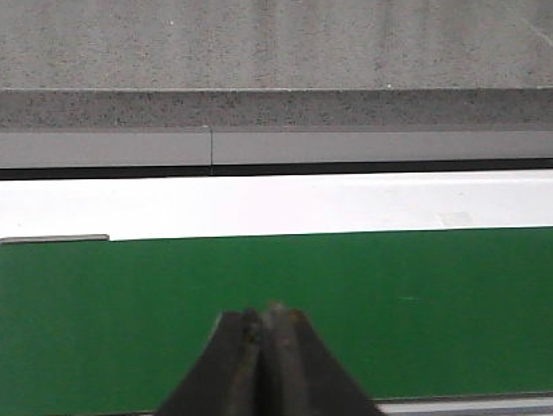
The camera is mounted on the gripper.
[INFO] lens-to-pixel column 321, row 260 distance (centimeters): 45.0
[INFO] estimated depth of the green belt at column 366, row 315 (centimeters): 40.6
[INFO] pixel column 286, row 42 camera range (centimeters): 72.0
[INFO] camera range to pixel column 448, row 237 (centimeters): 47.6
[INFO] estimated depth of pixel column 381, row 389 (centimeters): 35.7
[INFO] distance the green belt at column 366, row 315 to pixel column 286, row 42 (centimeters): 40.3
